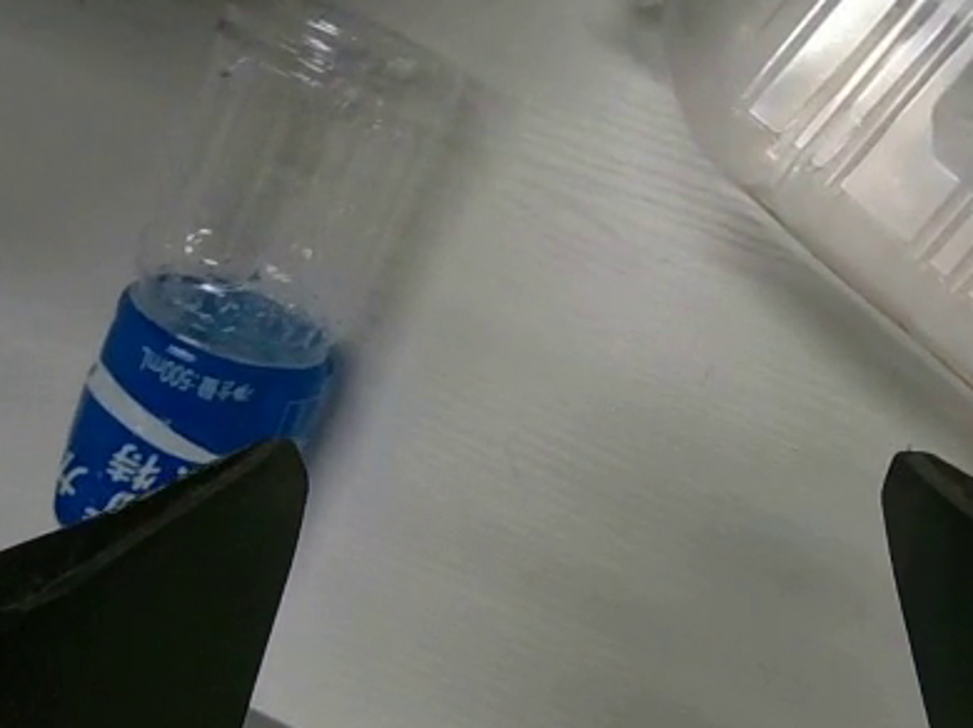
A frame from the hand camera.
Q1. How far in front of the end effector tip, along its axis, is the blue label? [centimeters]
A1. 8cm

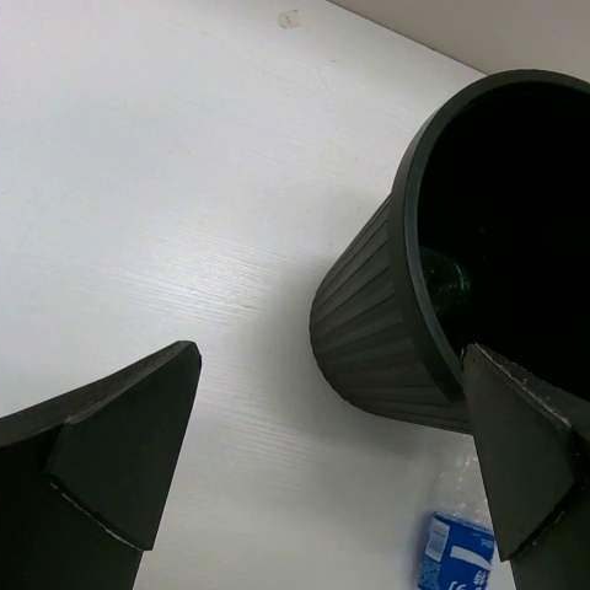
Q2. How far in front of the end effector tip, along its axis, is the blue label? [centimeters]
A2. 2cm

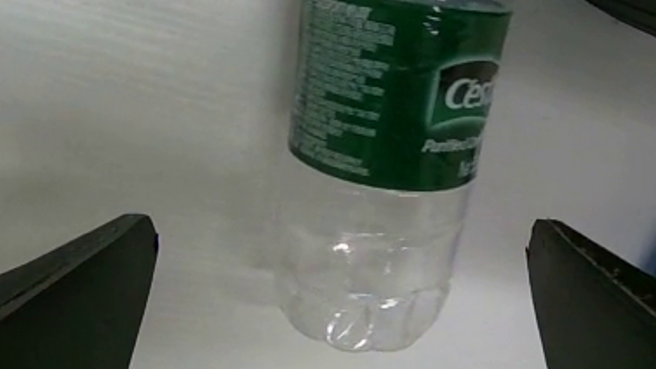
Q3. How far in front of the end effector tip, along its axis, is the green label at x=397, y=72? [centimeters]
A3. 6cm

